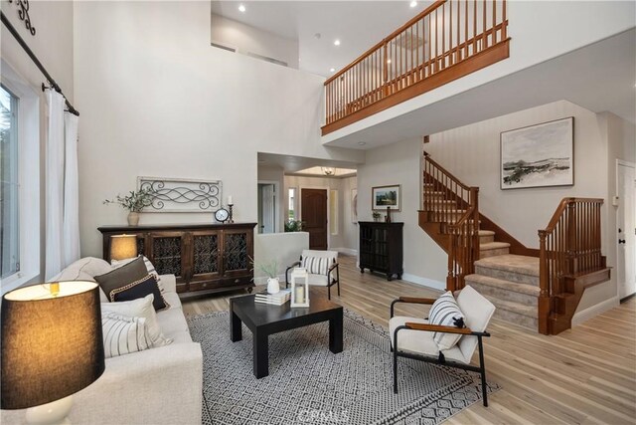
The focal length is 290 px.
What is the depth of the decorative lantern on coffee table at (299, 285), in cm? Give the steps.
Opposite edges: (299, 267), (299, 307)
Actual span ≈ 39.9 cm
Apparent span = 307 − 267 = 40 px
Depth = focal length × actual span / apparent span = 290 × 39.9 / 40 = 289.3 cm
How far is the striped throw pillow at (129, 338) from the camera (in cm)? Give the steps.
Opposite edges: (103, 340), (150, 340)
Actual span ≈ 25.8 cm
Apparent span = 150 − 103 = 47 px
Depth = focal length × actual span / apparent span = 290 × 25.8 / 47 = 159.2 cm
